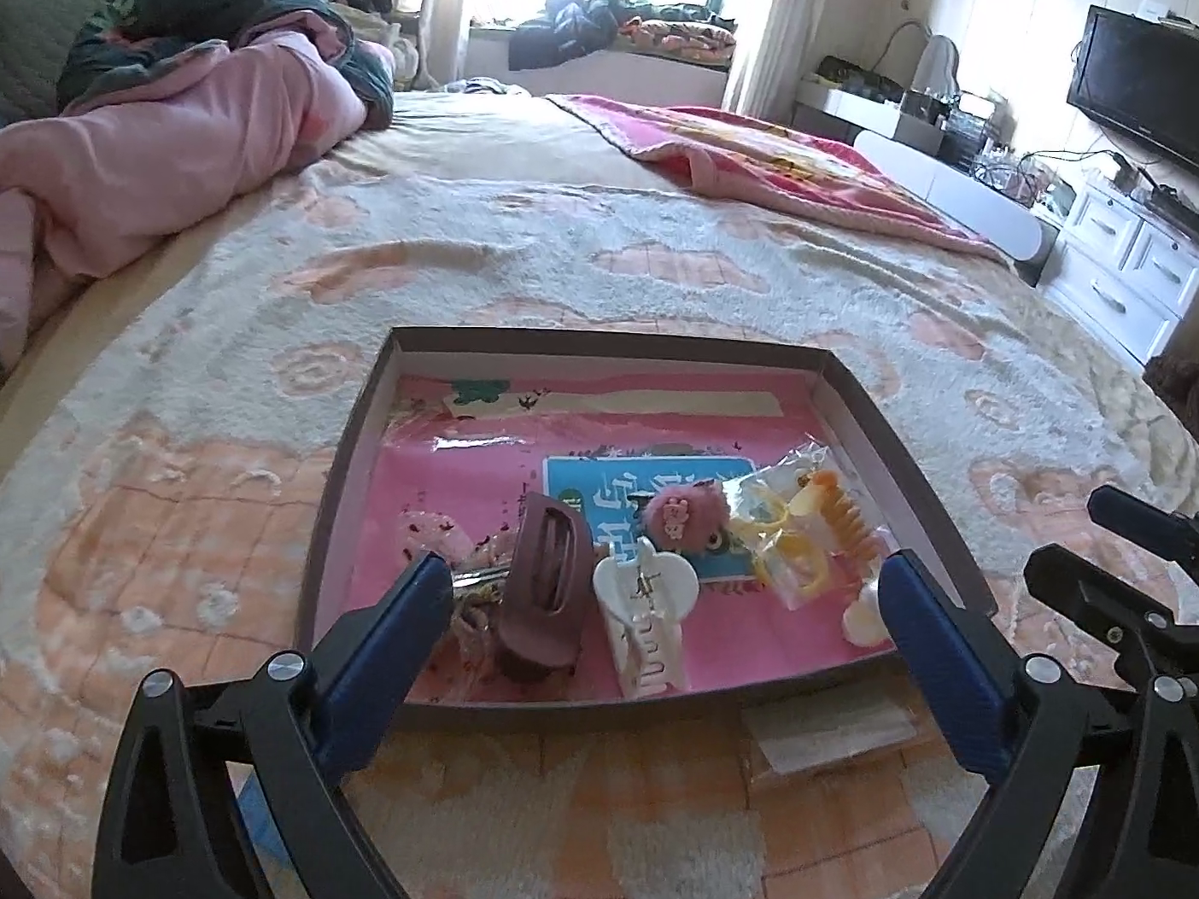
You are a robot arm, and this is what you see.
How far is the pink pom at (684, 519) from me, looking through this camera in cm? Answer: 22.9
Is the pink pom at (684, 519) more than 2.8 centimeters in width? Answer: yes
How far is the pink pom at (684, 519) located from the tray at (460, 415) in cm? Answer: 15.0
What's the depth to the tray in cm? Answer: 29.4
